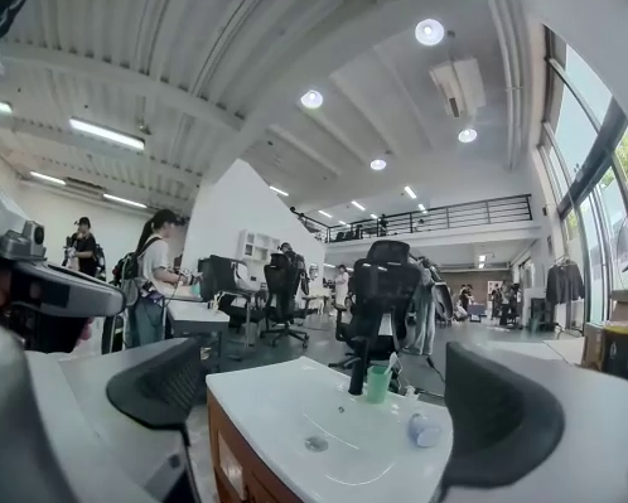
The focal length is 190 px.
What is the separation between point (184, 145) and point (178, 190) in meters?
2.031

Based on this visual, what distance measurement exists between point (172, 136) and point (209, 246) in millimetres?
2041

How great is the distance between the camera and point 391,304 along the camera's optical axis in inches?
51.75

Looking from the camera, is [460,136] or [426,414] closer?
[426,414]

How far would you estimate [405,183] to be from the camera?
647.8 cm

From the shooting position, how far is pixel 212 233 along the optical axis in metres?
3.565

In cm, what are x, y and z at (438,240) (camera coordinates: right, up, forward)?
(395.5, 36.4, 543.5)

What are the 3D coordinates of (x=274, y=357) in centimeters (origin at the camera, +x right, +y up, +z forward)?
(-43.0, -114.6, 188.4)

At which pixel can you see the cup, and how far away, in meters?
[377, 382], 0.466 meters

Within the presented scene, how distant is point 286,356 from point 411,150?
24.392 feet

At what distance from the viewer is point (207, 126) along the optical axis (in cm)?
211.1

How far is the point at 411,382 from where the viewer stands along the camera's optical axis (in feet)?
4.611

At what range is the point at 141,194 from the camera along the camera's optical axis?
372.0 centimetres

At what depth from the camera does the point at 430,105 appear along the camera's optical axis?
401.0 cm

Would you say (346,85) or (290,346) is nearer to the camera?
(290,346)

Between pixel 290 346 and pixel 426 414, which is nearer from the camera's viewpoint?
pixel 426 414

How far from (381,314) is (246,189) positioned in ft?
13.787

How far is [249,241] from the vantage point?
431.0cm
